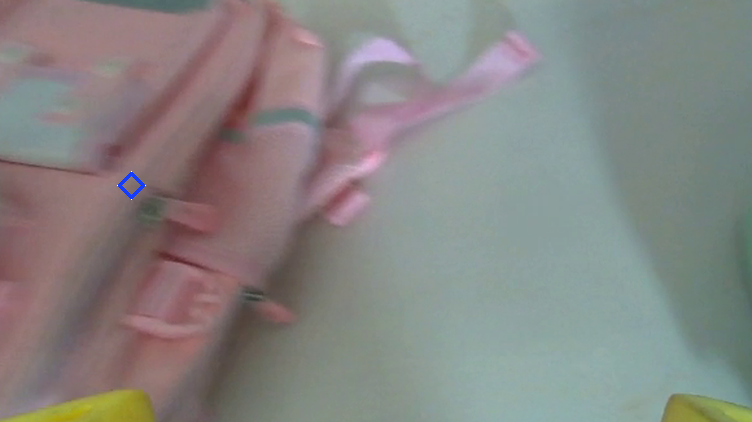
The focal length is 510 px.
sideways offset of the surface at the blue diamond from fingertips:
12.5 cm left.
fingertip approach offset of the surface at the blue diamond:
14.6 cm.
